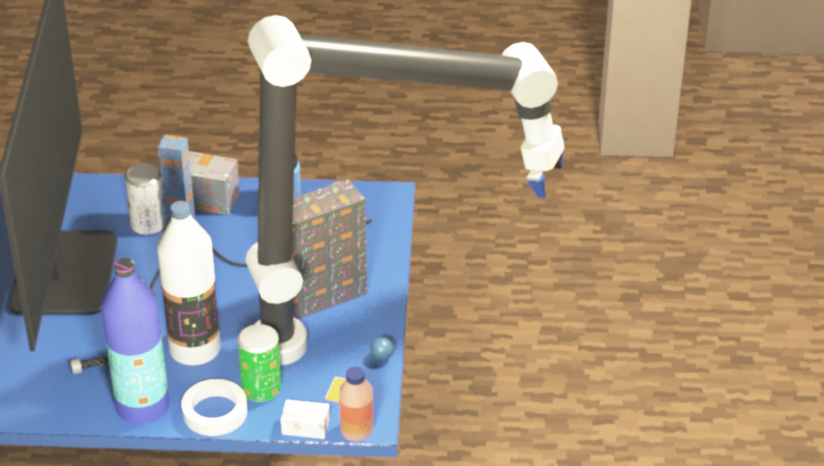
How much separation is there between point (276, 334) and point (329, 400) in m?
0.151

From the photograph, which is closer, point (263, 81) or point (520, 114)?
point (263, 81)

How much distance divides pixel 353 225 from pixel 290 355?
24.6 cm

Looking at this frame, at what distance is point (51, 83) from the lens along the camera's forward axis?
124.22 inches

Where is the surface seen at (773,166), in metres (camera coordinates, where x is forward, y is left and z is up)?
(4.645, -0.913, 0.168)

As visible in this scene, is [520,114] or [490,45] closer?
[520,114]

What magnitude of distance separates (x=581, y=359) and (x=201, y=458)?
87.5cm

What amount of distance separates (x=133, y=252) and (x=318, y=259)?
398 mm

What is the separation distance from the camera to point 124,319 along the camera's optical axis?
286.9 centimetres

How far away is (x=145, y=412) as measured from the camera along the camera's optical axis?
9.853 feet

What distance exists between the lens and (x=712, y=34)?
4988 mm

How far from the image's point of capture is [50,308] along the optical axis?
10.561ft

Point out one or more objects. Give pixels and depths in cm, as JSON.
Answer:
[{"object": "bottle", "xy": [134, 347], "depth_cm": 290.7}, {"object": "bolt", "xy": [85, 364], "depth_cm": 310.3}]

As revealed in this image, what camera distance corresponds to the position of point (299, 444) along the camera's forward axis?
9.814 ft

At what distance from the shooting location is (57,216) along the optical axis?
3215mm

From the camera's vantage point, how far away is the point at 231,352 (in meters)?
3.148

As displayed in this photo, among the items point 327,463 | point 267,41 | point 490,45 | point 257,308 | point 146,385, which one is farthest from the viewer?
point 490,45

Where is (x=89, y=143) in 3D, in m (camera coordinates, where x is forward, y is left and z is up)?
(4.716, 0.824, 0.230)
